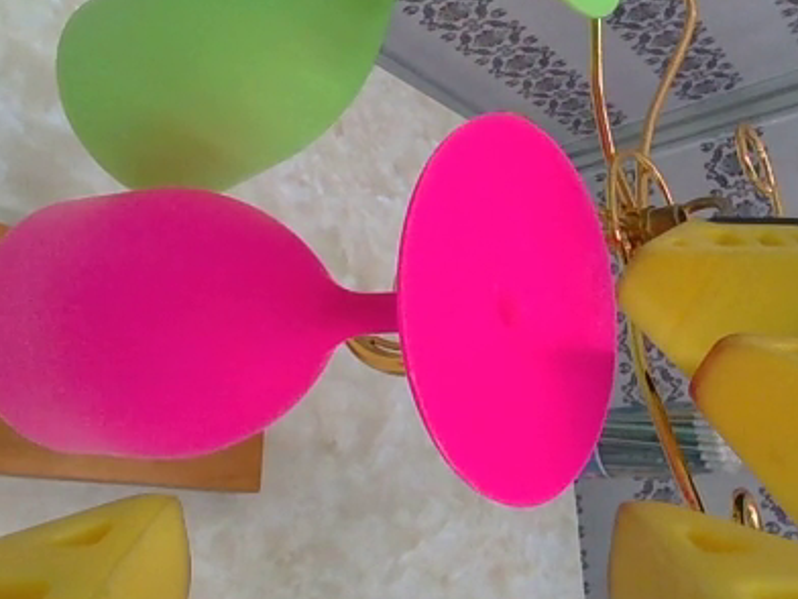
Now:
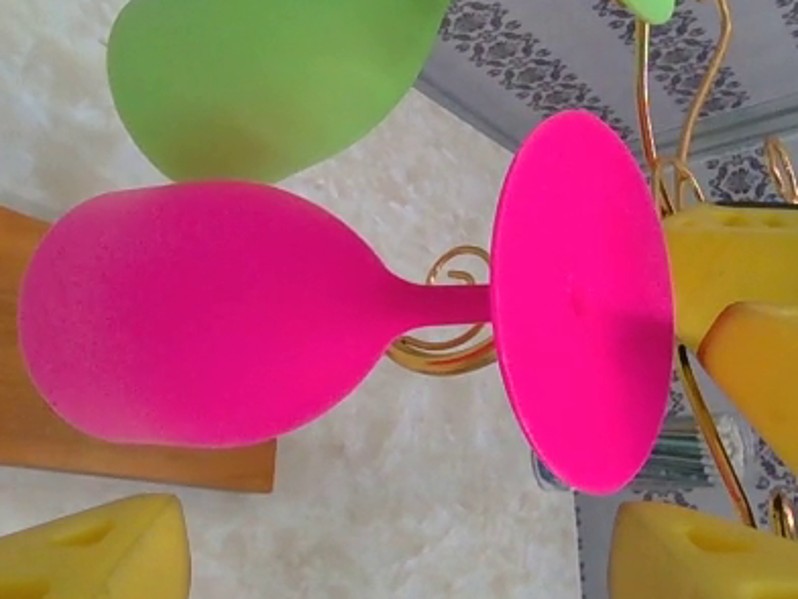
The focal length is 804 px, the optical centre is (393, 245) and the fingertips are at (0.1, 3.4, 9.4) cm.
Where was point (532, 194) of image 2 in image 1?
[449, 199]
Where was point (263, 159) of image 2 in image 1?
[214, 165]
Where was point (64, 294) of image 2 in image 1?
[14, 304]
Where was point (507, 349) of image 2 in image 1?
[417, 363]
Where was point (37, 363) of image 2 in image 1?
out of view
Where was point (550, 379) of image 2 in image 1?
[471, 395]
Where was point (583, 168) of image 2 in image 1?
[508, 174]
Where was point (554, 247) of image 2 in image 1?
[477, 257]
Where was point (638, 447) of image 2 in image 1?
[574, 463]
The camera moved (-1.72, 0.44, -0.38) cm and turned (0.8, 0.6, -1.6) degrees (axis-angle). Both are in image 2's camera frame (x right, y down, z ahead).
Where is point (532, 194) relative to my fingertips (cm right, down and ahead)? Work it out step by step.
Match in image 1: (449, 199)
Lens distortion: small
With the camera's turn undone = (449, 199) rotated by (-0.8, -0.6, 1.6) degrees = (442, 212)
Shift in x = 442 - 532 = -90 px
Pixels from centre = 442 - 393 = 49 px
Depth = (focal length · move right - pixels from centre · move ahead) / shift = (804 · (-1.72) - 49 · (-0.38)) / (-90) = (-1382.88 - (-18.62)) / (-90) = -1364.26 / (-90) = 15.2 cm
Right of the camera = (x - centre x) · depth / focal length = (532 - 393) · 15.2 / 804 = 2.6 cm
Down from the camera = (y - centre y) · depth / focal length = (194 - 245) · 15.2 / 804 = -1.0 cm
From the fingertips = (right, down, depth) - fingertips = (2.6, -1.0, 15.2) - (0.1, 3.4, 9.4) = (2.5, -4.4, 5.8) cm
Would closing now pinch that exact spot? no
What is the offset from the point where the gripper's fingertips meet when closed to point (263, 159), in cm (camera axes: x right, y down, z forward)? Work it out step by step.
Match in image 1: (214, 165)
Lens distortion: small
With the camera's turn undone = (214, 165) rotated by (-0.8, -0.6, 1.6) degrees = (208, 171)
Shift in x = 208 - 263 = -55 px
Pixels from centre = 208 - 393 = -185 px
Depth = (focal length · move right - pixels from centre · move ahead) / shift = (804 · (-1.72) - (-185) · (-0.38)) / (-55) = (-1382.88 - 70.3) / (-55) = -1453.18 / (-55) = 26.4 cm
Right of the camera = (x - centre x) · depth / focal length = (263 - 393) · 26.4 / 804 = -4.3 cm
Down from the camera = (y - centre y) · depth / focal length = (159 - 245) · 26.4 / 804 = -2.8 cm
From the fingertips = (right, down, depth) - fingertips = (-4.3, -2.8, 26.4) - (0.1, 3.4, 9.4) = (-4.4, -6.2, 17.0) cm
Would closing now pinch that exact spot? no
